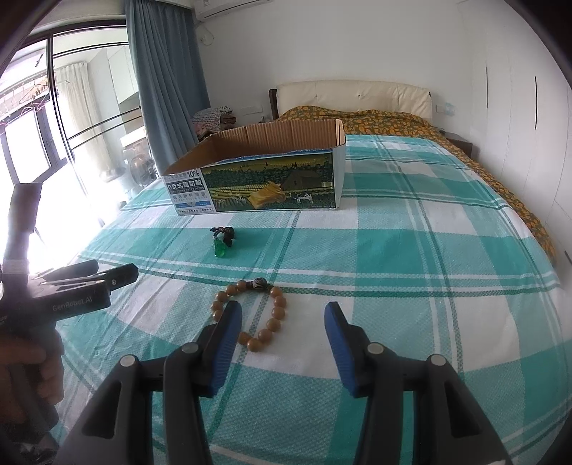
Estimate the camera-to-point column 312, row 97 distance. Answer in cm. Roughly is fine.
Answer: It's about 179 centimetres away.
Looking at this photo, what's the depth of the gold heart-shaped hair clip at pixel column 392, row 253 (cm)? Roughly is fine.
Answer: I don't see any gold heart-shaped hair clip in this image.
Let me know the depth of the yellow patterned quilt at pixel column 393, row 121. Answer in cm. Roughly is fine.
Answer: 160 centimetres.
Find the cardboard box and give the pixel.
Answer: column 264, row 178
